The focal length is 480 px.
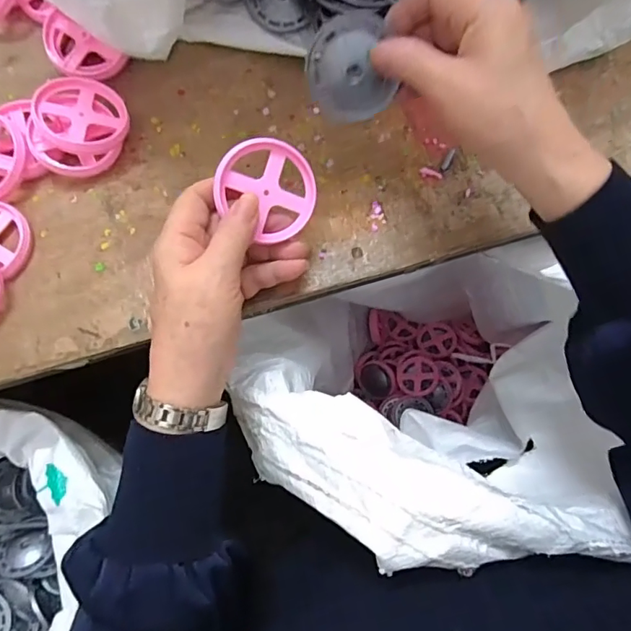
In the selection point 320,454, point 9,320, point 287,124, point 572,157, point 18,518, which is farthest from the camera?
point 18,518

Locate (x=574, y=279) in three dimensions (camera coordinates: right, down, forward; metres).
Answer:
(0.158, -0.022, 0.296)

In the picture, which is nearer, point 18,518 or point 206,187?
point 206,187

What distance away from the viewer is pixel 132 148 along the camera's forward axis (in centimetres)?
38.2

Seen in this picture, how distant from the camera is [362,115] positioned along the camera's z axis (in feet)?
1.013

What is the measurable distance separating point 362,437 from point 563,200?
17.1 centimetres

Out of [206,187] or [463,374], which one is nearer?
[206,187]

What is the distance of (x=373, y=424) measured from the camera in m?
0.290

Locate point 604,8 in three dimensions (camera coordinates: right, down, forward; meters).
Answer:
(0.223, -0.237, 0.374)

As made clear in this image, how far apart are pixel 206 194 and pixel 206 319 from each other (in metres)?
0.086

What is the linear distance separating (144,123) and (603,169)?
0.325m

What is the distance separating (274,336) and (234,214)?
147 millimetres

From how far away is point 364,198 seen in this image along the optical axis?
1.209 feet

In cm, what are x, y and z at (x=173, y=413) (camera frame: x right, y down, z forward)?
(-7.9, 5.4, 26.9)

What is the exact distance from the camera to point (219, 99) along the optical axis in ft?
1.292

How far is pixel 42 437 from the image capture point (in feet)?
1.303

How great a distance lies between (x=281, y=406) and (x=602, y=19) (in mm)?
384

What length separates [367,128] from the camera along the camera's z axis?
15.16 inches

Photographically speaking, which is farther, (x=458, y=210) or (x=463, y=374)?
(x=463, y=374)

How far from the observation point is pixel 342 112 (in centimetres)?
30.7

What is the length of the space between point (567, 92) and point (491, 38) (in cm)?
19.3

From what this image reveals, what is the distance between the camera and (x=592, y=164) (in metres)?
0.247

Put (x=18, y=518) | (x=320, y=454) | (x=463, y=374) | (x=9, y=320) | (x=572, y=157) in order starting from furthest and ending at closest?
1. (x=463, y=374)
2. (x=18, y=518)
3. (x=9, y=320)
4. (x=320, y=454)
5. (x=572, y=157)
